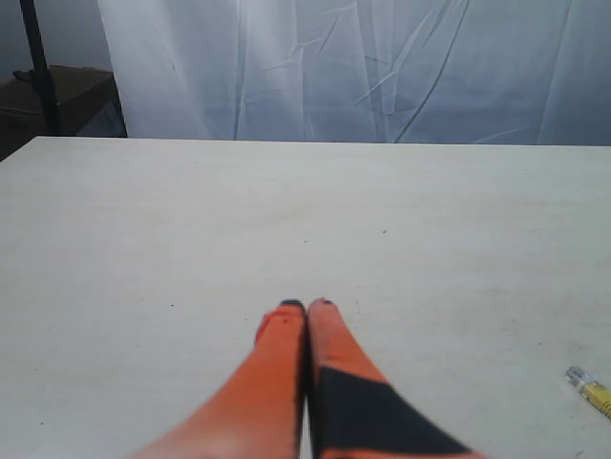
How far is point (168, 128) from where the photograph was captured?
826 millimetres

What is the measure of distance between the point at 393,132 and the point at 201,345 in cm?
58.2

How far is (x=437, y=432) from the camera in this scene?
6.7cm

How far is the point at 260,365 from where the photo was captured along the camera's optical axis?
8.4 centimetres

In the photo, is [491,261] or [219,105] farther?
[219,105]

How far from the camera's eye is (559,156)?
2.181 feet

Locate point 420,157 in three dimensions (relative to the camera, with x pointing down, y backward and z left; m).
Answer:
(-0.071, -0.658, -0.162)

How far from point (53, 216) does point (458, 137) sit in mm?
644

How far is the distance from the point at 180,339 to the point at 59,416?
3.60 inches

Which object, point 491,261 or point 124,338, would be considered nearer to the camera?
point 124,338

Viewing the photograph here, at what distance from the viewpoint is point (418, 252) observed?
46.5cm

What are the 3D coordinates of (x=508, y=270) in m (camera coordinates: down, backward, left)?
(0.058, -0.444, -0.191)

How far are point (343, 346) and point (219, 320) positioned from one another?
30.8 centimetres

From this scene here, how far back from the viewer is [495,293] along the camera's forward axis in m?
0.416

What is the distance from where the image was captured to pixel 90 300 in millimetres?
403

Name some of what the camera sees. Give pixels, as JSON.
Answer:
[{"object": "cable plug", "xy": [589, 387]}]

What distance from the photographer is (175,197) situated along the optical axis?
21.89 inches

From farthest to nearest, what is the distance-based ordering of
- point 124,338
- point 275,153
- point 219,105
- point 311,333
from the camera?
point 219,105
point 275,153
point 124,338
point 311,333
